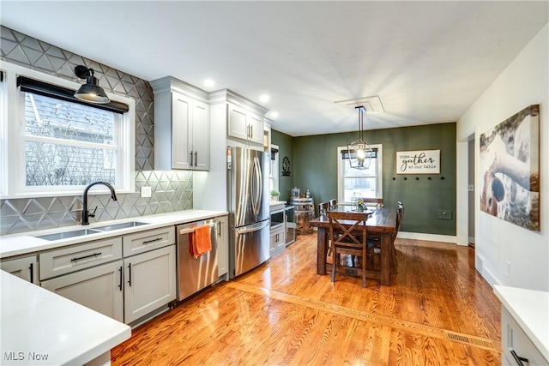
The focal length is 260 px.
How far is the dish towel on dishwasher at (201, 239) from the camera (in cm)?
276.4
